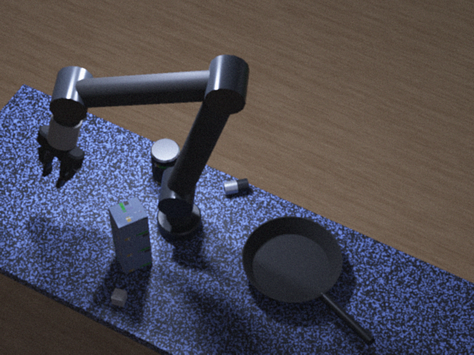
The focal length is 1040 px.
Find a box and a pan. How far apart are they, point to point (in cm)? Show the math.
Box: pixel (130, 234), depth ~ 237.1 cm
Pan: pixel (297, 264), depth ~ 251.3 cm
Difference across the image ~ 39.6 cm
Depth difference = 251.3 - 237.1 = 14.2 cm
Straight-line distance = sqrt(difference across the image**2 + depth difference**2) = sqrt(39.6**2 + 14.2**2) = 42.1 cm
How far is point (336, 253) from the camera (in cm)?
249.8
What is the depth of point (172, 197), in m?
2.410
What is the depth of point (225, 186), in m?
2.609
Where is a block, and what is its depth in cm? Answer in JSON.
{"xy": [118, 297], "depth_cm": 242.6}
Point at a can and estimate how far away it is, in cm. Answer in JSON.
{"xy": [163, 157], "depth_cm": 256.2}
